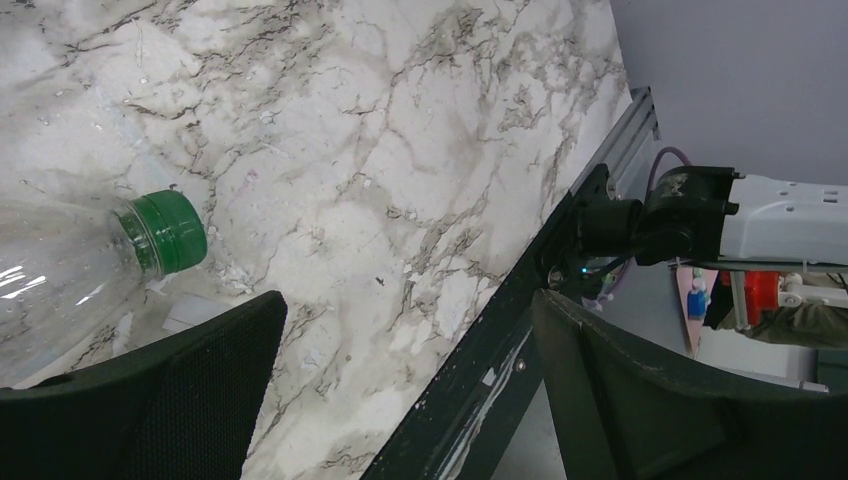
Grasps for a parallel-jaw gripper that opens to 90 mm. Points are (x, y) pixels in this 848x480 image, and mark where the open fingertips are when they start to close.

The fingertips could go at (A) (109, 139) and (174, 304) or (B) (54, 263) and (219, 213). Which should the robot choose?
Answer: B

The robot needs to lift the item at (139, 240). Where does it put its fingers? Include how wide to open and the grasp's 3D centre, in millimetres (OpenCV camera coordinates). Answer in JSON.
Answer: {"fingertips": [[76, 255], [204, 217]], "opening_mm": 49, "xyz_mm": [-117, -4, 179]}

